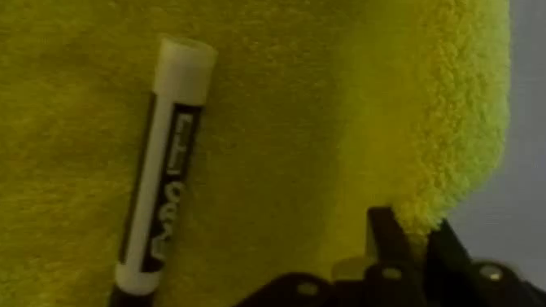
Q1. What distance is pixel (47,50) from the camera at?
A1. roughly 210 millimetres

Q2. How far does pixel (36,163) lie from the point of view of this shot?
A2. roughly 225 millimetres

Q3. Is it more than 500 millimetres from the camera to pixel (302,75)? Answer yes or no.
A3. no

Q4. From the camera, how far is pixel (224,276)?
A4. roughly 232 millimetres

Q5. Find the depth of pixel (216,183).
A5. roughly 223 millimetres

Q6. Which is the more distant of pixel (138,145) and pixel (384,292)?
A6. pixel (138,145)

Q7. How much is the distance from pixel (216,183) to pixel (36,163)?
A7. roughly 67 millimetres

Q8. Distance, pixel (302,75) to pixel (384,292)?
A8. roughly 106 millimetres

